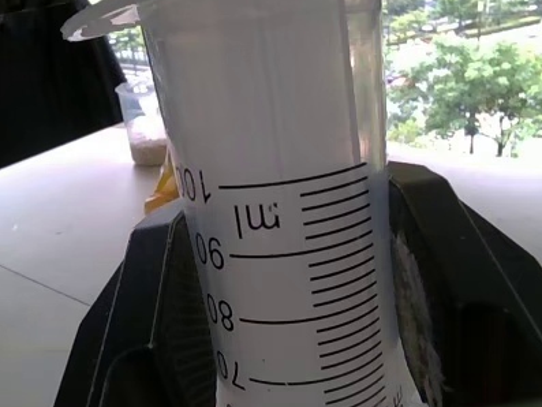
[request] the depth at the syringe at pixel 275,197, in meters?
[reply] about 0.079 m
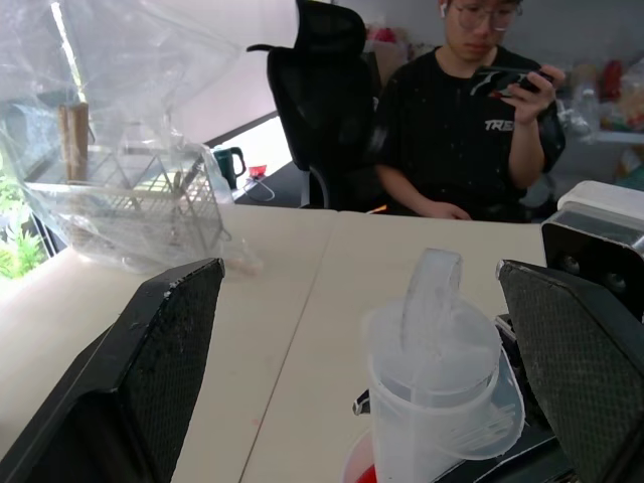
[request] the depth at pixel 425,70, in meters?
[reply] about 1.054 m
